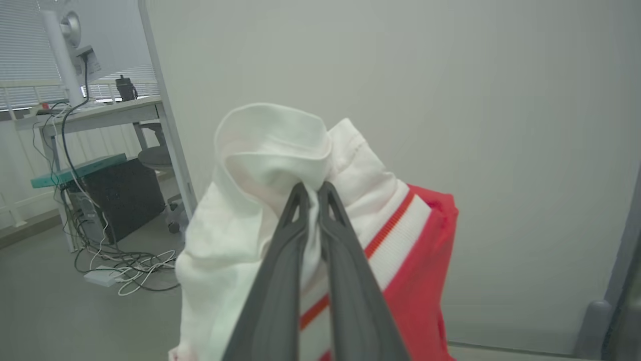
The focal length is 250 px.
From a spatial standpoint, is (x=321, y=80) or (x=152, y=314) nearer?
(x=321, y=80)

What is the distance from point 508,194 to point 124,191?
75.99 inches

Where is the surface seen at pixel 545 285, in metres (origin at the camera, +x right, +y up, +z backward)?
(0.463, -0.230, -0.485)

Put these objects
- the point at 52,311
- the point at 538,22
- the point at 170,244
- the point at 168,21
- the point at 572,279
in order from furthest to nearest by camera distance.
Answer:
the point at 170,244
the point at 52,311
the point at 168,21
the point at 572,279
the point at 538,22

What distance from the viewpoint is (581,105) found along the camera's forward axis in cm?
38.3

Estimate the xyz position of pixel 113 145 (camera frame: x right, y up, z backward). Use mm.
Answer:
(-1884, 265, -2173)

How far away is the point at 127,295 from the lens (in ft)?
3.40

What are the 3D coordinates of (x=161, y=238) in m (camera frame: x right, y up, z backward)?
(-0.963, -0.388, -1.457)

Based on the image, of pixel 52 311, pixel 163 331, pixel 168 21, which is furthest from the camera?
pixel 52 311

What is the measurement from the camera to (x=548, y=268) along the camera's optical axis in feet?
1.55

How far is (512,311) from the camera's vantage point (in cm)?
52.3

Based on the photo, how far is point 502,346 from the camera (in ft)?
1.78

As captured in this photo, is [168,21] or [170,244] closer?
[168,21]

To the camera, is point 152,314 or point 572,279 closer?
point 572,279

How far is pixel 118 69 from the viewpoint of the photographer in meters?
0.94

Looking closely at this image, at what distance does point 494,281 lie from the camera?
51.5 centimetres

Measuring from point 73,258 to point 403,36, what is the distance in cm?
200.7

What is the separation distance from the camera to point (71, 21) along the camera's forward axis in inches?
36.41

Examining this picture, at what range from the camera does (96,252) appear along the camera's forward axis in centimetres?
138.2

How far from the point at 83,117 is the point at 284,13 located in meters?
0.94

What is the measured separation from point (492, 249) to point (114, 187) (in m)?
1.89

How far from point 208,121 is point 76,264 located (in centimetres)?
144.6

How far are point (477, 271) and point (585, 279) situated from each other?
199 millimetres
